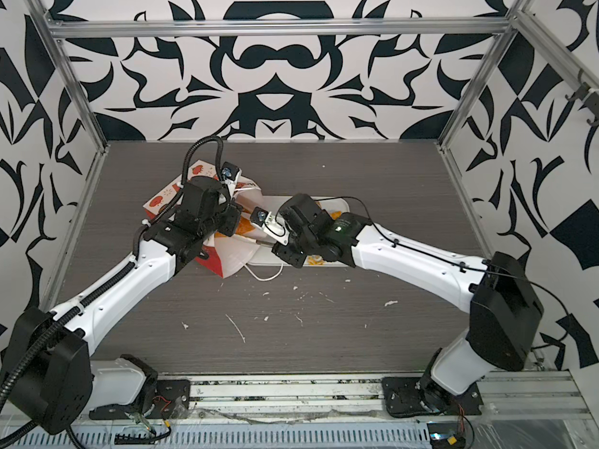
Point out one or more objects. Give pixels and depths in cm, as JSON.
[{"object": "small circuit board", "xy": [447, 441], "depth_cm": 71.1}, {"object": "white slotted cable duct", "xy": [265, 434], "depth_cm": 71.5}]
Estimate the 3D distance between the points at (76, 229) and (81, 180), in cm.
17.9
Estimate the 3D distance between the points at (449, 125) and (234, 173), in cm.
84.6
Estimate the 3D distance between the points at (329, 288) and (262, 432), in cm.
34.4
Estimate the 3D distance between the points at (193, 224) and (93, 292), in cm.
19.8
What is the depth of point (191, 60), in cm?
104.8
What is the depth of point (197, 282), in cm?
92.8
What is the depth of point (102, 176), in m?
1.185
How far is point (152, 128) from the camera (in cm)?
123.9
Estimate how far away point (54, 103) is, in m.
1.027
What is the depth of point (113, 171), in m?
1.193
